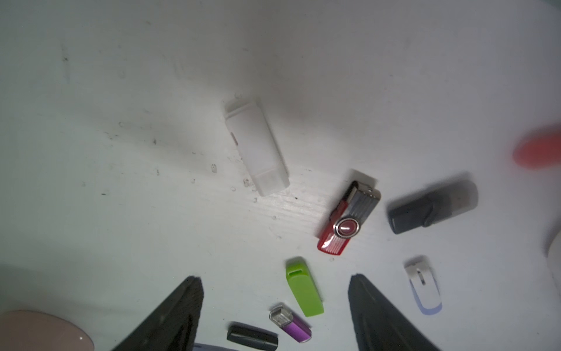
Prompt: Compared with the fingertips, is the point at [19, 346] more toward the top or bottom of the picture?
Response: The point at [19, 346] is nearer the bottom of the picture than the fingertips.

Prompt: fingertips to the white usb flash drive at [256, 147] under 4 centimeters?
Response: No

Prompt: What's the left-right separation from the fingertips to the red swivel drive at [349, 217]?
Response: Probably 4.6 centimeters to the right.

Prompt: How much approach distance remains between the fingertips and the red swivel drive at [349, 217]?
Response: 4.0 centimeters in the pointing direction.

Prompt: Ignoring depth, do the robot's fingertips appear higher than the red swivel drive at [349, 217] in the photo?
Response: No.

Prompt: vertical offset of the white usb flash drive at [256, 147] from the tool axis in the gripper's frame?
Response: It's 4.9 centimeters up.

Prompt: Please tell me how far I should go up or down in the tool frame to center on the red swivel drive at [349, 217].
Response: Nudge it 0.7 centimeters up.

